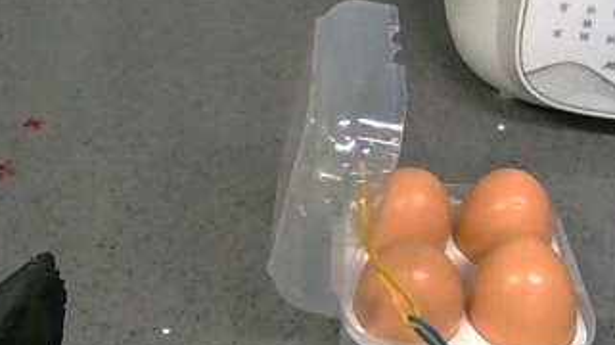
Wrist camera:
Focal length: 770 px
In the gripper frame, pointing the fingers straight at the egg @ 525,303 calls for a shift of 73 mm right and 130 mm down.
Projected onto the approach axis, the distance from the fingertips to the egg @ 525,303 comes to 134 mm.
